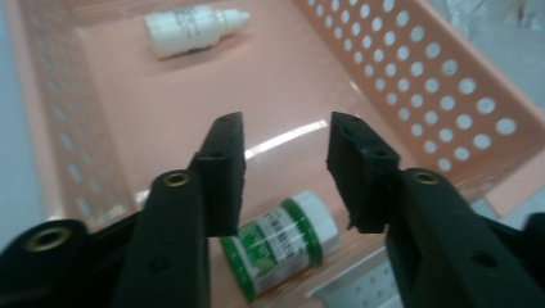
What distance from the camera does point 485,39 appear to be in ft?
0.964

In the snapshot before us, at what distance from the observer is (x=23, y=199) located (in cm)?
16.4

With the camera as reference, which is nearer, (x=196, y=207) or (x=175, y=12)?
(x=196, y=207)

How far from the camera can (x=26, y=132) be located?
182 mm

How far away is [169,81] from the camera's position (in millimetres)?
215

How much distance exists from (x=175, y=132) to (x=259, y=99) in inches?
2.69

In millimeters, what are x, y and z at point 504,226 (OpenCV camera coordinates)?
(59, 18, 70)

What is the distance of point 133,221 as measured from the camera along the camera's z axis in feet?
0.237

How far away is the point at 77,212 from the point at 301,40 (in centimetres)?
22.4

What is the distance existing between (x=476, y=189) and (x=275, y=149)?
119 millimetres

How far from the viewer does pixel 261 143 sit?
0.203 meters

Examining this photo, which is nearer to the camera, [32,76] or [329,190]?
[32,76]

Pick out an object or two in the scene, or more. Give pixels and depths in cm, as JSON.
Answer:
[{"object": "white dropper bottle", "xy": [193, 27], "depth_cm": 20.9}, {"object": "small green-and-white jar", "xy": [283, 244], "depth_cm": 13.9}]

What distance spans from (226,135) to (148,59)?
0.549ft

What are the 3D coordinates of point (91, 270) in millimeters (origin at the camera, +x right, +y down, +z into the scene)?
(-41, 26, 63)

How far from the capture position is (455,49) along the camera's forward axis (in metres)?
0.159

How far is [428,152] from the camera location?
197mm

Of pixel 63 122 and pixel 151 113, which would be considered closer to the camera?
pixel 63 122
